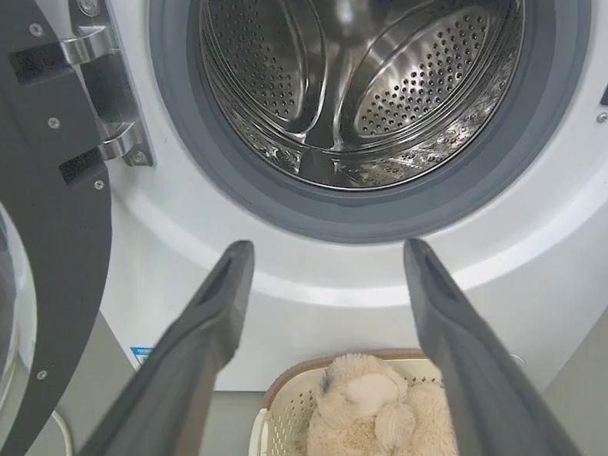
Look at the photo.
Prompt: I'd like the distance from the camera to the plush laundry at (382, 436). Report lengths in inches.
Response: Around 16.0 inches.

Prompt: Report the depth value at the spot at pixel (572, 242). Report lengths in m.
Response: Around 0.348 metres.

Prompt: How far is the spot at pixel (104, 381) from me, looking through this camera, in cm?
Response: About 63.1 centimetres from the camera.

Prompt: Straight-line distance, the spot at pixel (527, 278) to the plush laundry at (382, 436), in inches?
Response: approx 9.3 inches

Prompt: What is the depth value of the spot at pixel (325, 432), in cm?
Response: I'd say 42.6 centimetres.

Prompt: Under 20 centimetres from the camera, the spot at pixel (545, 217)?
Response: No

